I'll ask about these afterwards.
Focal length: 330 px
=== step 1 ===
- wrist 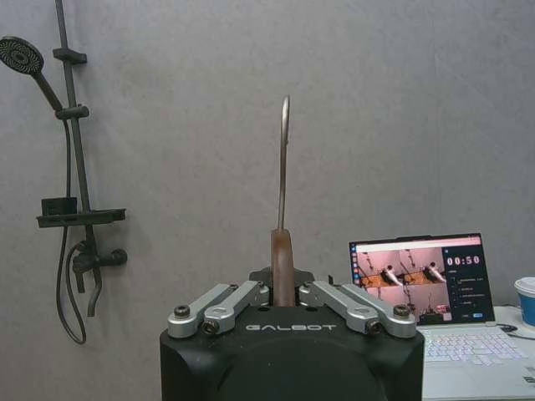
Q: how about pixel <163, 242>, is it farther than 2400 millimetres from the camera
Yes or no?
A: no
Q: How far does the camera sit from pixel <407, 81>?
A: 1003 millimetres
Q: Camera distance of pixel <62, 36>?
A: 1106 millimetres
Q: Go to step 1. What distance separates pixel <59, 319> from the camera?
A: 1303 millimetres
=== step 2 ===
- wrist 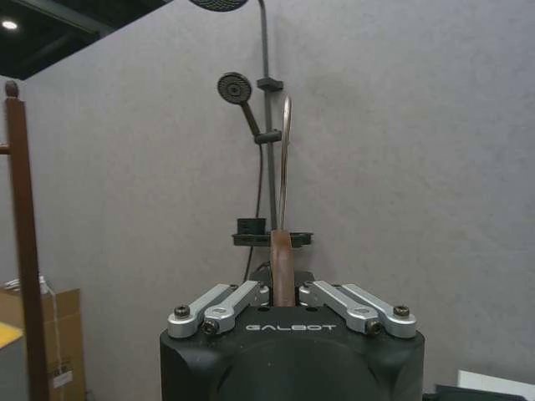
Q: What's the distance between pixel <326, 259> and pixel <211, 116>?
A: 772 millimetres
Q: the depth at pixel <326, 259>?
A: 1157 millimetres
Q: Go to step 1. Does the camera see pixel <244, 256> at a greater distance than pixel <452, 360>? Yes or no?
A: yes
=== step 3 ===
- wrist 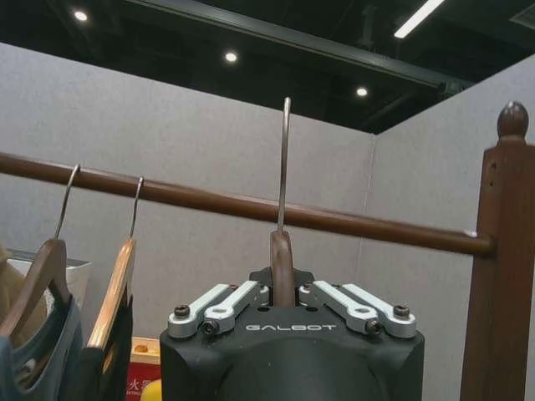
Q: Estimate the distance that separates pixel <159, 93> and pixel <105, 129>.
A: 180 millimetres
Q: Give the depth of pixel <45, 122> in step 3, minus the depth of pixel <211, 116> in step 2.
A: -525 millimetres
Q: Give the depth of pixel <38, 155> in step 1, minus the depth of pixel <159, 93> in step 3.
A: 296 millimetres
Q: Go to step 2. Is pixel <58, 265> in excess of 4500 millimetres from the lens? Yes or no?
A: no
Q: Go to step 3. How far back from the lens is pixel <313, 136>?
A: 1012 millimetres
